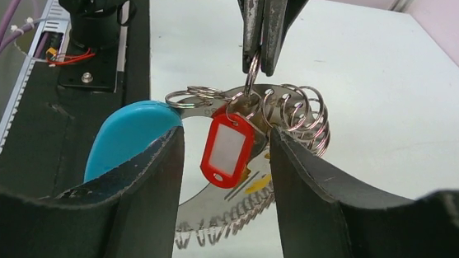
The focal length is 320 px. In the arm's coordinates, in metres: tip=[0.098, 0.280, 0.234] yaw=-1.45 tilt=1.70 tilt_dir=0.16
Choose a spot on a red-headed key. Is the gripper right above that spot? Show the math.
Red-headed key: at (227, 148)
Spot straight below the gripper: (215, 161)
Error right in the image: about 0.004 m
Error up in the image: about 0.003 m
Image right, in the arm's axes = (cos(yaw), sin(yaw)) = (cos(-1.45), sin(-1.45)) = (0.121, -0.993)
Image up, in the arm's axes = (-sin(yaw), cos(yaw)) = (0.993, 0.121)
Move = error right * image right + error up * image up = 0.004 * (0.121, -0.993) + 0.003 * (0.993, 0.121) = (0.003, -0.004) m
Target = tip + move = (0.098, 0.280) + (0.003, -0.004) = (0.101, 0.276) m
Length of the move = sqrt(0.003^2 + (-0.004)^2) = 0.005 m
Lined up (within 0.02 m)? 0.005 < 0.02, so yes
